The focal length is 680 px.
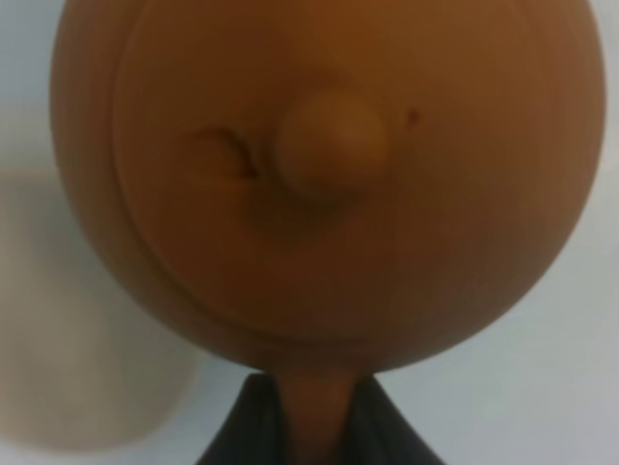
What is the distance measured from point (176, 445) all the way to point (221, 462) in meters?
0.177

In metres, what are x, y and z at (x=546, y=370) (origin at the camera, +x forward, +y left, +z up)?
(0.220, -0.075, -0.044)

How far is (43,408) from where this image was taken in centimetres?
25.2

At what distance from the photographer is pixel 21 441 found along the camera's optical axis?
0.264m

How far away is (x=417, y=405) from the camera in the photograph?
0.232m

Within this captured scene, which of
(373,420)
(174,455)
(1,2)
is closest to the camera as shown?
(373,420)

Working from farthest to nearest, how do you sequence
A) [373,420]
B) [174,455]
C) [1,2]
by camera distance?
[174,455]
[1,2]
[373,420]

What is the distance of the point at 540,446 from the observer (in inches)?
9.15

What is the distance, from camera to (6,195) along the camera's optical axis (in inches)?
8.42

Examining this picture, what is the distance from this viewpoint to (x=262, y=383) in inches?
4.53

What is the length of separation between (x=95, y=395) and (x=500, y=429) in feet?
0.461

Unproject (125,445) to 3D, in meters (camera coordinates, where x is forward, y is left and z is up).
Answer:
(0.258, 0.069, -0.080)

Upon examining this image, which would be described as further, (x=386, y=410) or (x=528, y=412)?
(x=528, y=412)

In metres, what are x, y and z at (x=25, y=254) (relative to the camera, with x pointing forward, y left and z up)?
(0.222, 0.092, -0.007)

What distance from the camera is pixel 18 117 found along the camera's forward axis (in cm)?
20.4

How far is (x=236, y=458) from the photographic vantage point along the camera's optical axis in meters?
0.091

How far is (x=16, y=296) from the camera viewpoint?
22.9cm

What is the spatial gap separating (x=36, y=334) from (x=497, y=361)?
6.07 inches

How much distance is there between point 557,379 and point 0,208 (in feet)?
0.605

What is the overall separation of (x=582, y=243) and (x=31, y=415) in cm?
20.1

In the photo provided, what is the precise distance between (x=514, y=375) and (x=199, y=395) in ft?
0.351

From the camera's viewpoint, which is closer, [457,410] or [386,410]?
[386,410]

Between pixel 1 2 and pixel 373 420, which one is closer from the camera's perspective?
pixel 373 420
